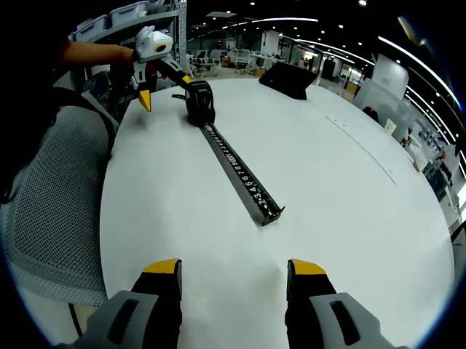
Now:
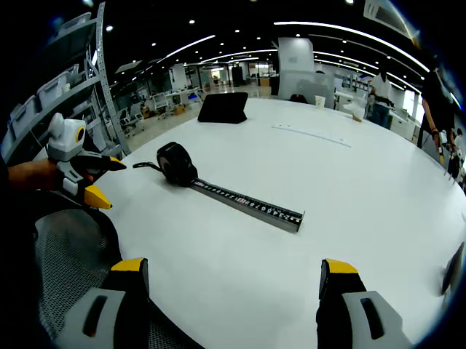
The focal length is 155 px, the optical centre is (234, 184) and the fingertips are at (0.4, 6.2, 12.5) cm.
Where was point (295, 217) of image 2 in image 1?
[270, 208]
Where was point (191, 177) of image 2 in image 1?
[206, 119]
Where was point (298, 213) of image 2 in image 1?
[277, 206]
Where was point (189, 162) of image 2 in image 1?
[210, 104]
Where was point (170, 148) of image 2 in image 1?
[197, 85]
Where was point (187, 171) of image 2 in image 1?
[205, 111]
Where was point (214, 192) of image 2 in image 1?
[215, 140]
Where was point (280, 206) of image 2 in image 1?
[264, 187]
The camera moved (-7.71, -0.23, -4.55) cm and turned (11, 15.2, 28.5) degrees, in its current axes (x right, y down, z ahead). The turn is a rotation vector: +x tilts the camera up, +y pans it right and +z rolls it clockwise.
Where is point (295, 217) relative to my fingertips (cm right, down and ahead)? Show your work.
Same point in image 1: (270, 208)
Lens distortion: too large to triangulate
Estimated depth ~ 21.1 cm
Right of the camera ~ 9.0 cm
Down from the camera ~ 4.8 cm
Offset = (right, down, depth) - fingertips = (9.0, 4.8, 21.1) - (0.4, 6.2, 12.5) = (8.6, -1.4, 8.6) cm
Between the fingers? no
